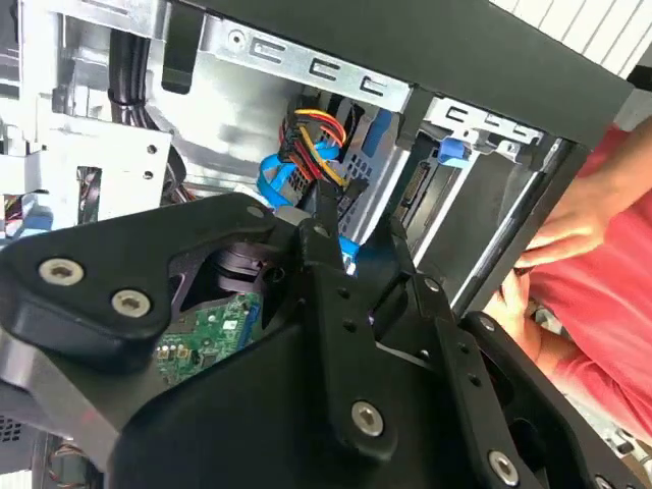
[request] Is the spot at pixel (534, 101) in excess of 31cm from the lens? (yes/no)
[reply] no
[request] The spot at pixel (156, 326) — depth? Round it. Use a full sentence.
[reply] The distance from the camera to the spot at pixel (156, 326) is 7cm.
[request] At what distance from the camera does the spot at pixel (605, 202) appear? Round it. Use a full sentence.
[reply] The depth at the spot at pixel (605, 202) is 53cm.
[request] In this picture, how far from the camera is the spot at pixel (240, 66)? Round it. Use a full sentence.
[reply] The distance between the lens and the spot at pixel (240, 66) is 30cm.
[request] How far is the spot at pixel (545, 208) from me, looking through this camera? Round it. Use a full sentence.
[reply] The camera sees the spot at pixel (545, 208) at a depth of 24cm.
[request] Determine whether the spot at pixel (403, 217) or the spot at pixel (48, 355) is closer to the camera. Use a full sentence.
[reply] Of the spot at pixel (48, 355) and the spot at pixel (403, 217), the one nearer the lens is the spot at pixel (48, 355).
